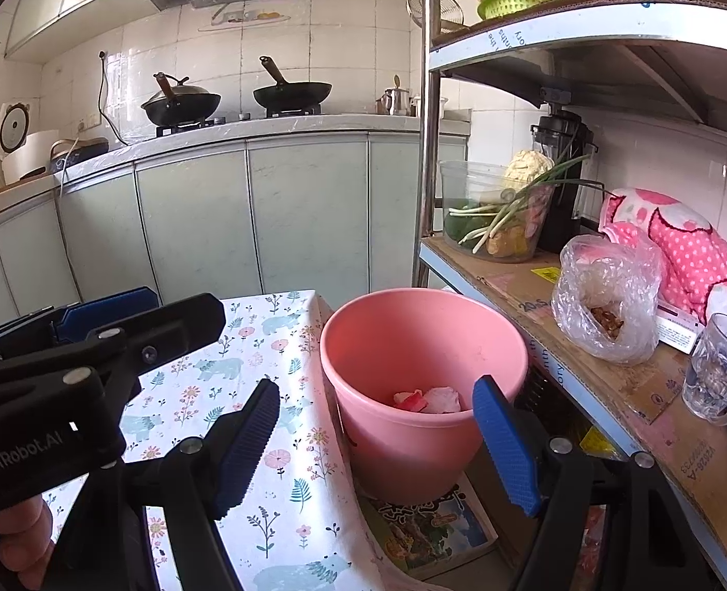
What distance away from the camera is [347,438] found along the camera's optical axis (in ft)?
1.135

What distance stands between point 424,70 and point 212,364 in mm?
618

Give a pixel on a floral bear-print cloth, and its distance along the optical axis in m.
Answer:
(295, 439), 0.261 m

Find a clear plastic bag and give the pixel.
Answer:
(606, 297)

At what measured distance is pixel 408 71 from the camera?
1.352 m

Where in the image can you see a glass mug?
[720, 370]

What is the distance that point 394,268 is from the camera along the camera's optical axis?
1.212 m

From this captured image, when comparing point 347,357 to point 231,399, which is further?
point 347,357

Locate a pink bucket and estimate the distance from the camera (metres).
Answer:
[422,339], 0.445 metres

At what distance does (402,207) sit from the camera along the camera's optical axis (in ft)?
3.631

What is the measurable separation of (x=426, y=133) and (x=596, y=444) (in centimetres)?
68.8

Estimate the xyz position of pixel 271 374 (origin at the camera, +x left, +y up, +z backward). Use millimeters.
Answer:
(104, -89, -343)

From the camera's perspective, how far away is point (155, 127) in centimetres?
115.7

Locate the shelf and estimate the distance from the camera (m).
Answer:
[608, 370], 0.258 m

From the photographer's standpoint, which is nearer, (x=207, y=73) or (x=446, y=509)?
(x=446, y=509)

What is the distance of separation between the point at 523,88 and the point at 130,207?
119.1 centimetres

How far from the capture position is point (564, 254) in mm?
305

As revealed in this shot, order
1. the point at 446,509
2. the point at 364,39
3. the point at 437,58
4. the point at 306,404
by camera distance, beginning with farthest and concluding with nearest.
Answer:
1. the point at 364,39
2. the point at 437,58
3. the point at 446,509
4. the point at 306,404

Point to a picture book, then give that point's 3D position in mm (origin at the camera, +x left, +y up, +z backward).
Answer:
[427, 525], at (-84, -313, -344)

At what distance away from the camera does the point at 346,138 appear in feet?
3.102

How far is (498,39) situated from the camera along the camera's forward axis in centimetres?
29.8

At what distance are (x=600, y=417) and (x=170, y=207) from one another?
1.163 m

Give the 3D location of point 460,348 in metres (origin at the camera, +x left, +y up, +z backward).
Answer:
(-0.135, -0.074, -0.427)
